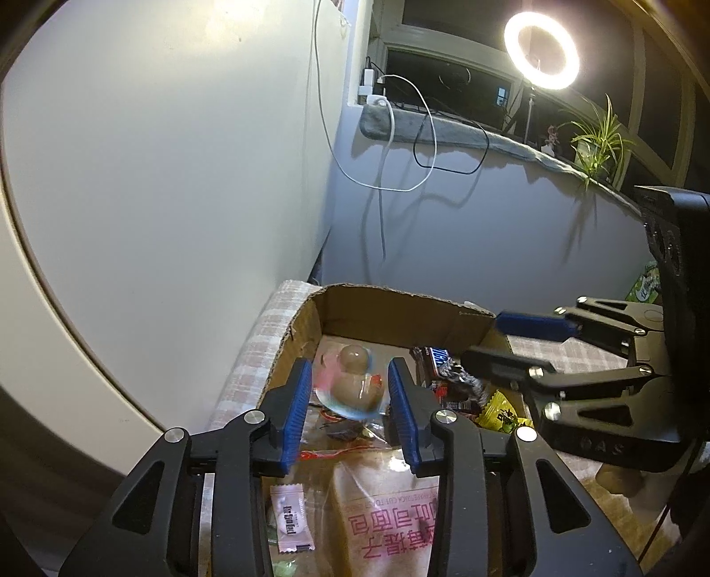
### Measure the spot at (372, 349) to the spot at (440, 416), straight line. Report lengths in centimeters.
17.3cm.

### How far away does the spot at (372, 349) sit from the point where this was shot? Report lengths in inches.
9.6in.

